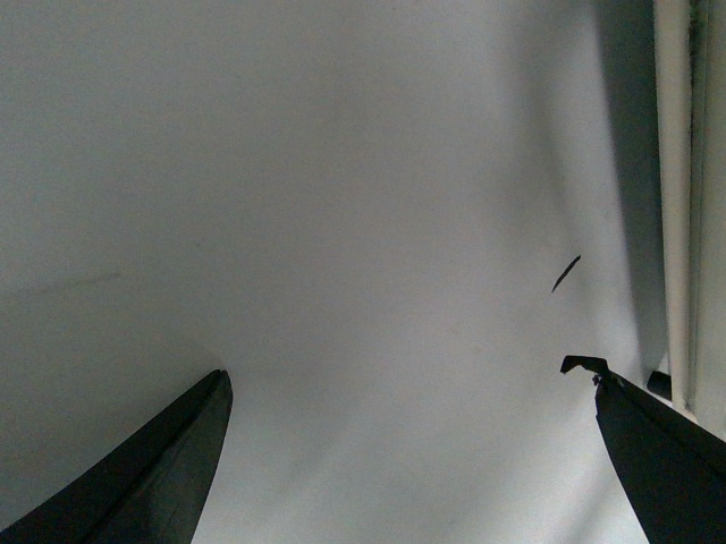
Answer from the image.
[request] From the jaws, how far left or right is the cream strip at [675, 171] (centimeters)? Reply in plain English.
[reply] Laterally, the cream strip at [675, 171] lies away from the gripper tips by 9.6 cm right.
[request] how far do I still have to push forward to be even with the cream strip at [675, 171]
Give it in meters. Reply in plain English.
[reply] In the gripper's forward direction, the gap from the tips to the cream strip at [675, 171] measures 0.071 m.
